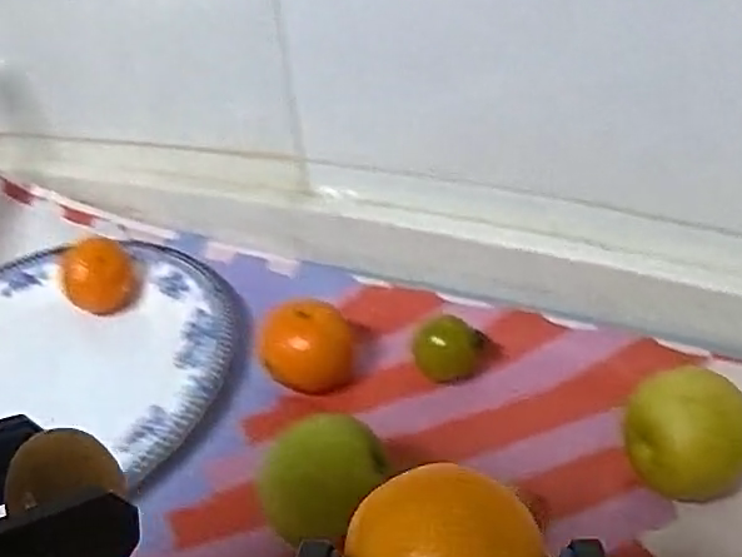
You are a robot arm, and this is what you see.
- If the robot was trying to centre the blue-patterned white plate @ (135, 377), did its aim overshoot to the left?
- no
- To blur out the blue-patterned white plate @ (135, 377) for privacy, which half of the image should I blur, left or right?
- left
